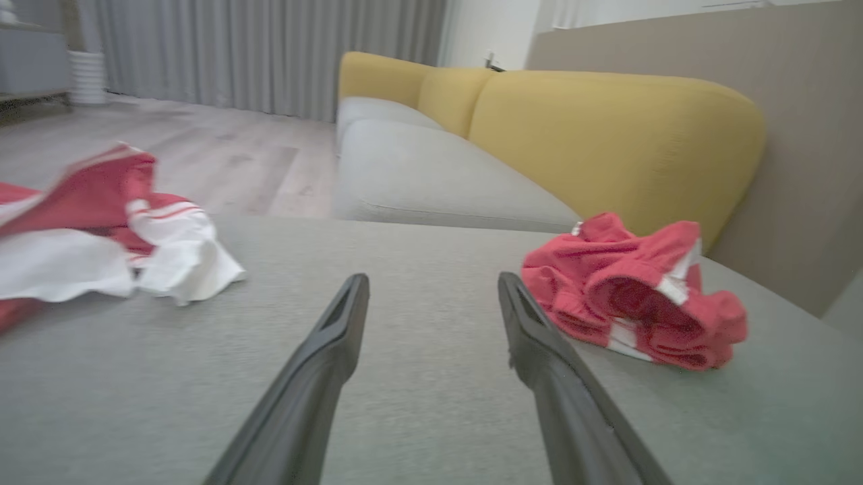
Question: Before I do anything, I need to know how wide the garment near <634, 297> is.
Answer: 0.099 m

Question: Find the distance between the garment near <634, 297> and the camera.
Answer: 0.267 m

